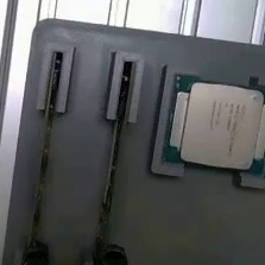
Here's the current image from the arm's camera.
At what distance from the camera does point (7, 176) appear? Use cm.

26.3 cm.

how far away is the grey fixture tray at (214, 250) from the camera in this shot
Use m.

0.271 m.

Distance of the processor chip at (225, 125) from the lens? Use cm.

25.3 cm.

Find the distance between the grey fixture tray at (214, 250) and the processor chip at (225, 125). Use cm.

7.1 cm.

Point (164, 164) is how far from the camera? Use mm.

254 mm.

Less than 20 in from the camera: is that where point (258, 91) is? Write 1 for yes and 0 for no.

1

